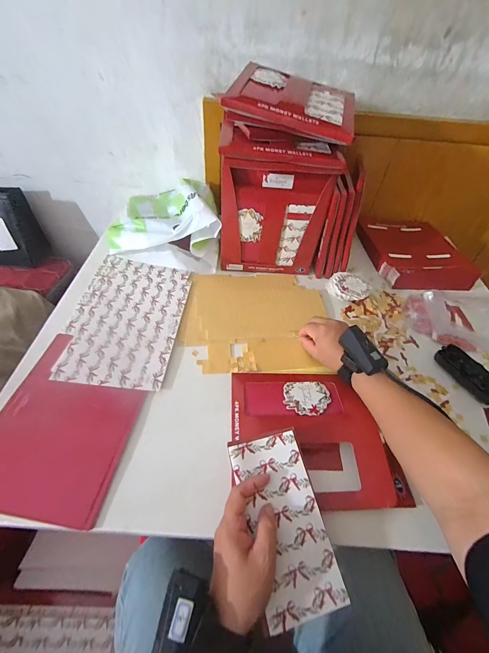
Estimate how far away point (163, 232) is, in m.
0.614
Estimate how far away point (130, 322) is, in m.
0.552
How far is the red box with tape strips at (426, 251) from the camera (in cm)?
71.9
